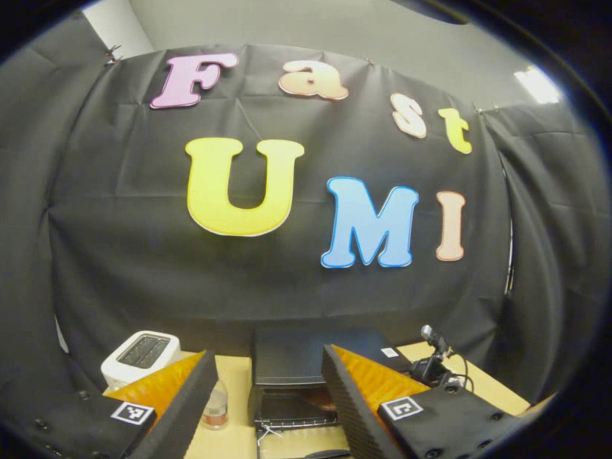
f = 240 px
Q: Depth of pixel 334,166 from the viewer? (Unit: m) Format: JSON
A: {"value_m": 0.737}
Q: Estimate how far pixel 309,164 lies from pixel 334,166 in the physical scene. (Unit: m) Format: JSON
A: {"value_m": 0.083}
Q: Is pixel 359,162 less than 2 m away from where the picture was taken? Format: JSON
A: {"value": true}
